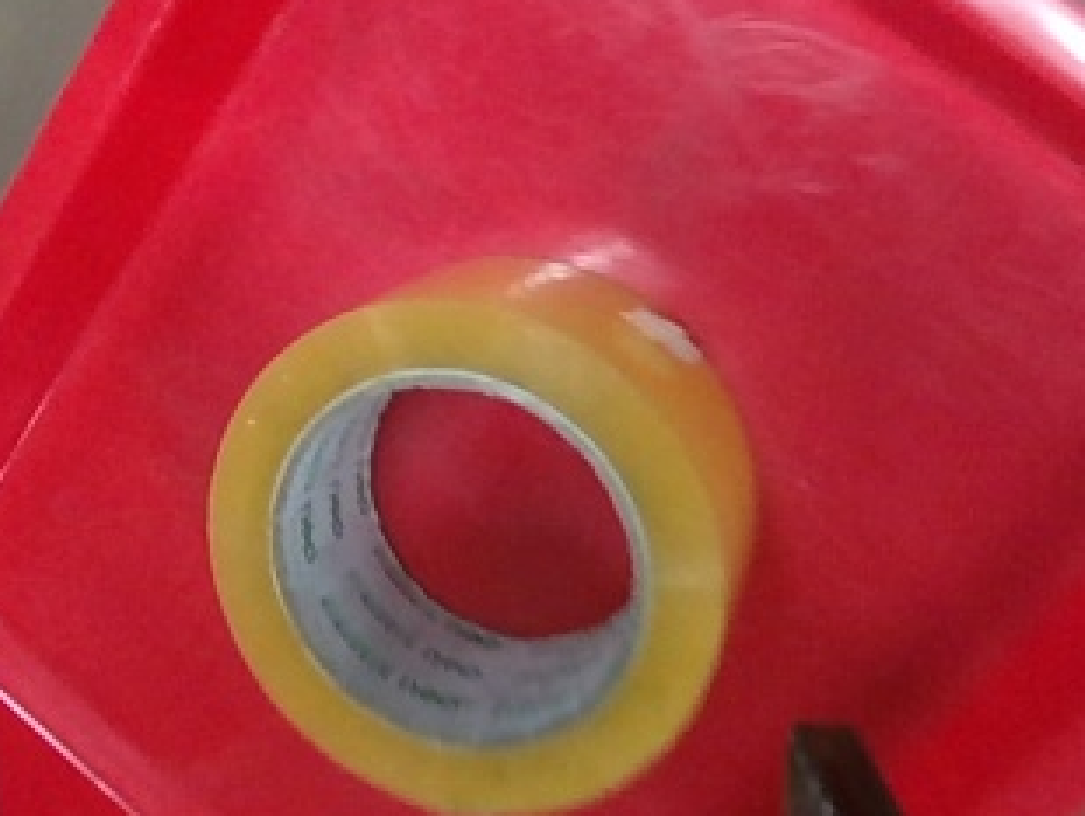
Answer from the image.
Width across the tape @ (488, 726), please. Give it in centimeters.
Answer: 11.9
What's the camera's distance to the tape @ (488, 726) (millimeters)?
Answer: 290
